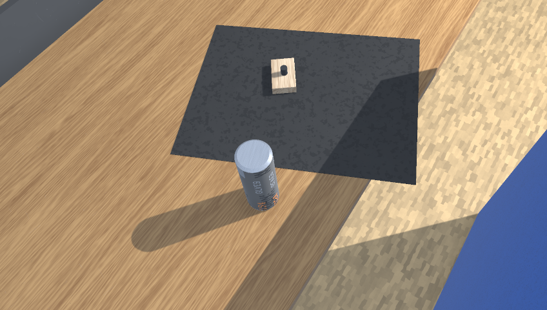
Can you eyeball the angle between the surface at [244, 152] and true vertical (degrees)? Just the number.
90

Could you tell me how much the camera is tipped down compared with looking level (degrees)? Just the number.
59

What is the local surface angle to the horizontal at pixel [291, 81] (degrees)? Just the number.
0

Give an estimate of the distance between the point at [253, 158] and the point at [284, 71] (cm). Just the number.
27

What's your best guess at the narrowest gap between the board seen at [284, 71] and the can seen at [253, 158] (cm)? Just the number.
18

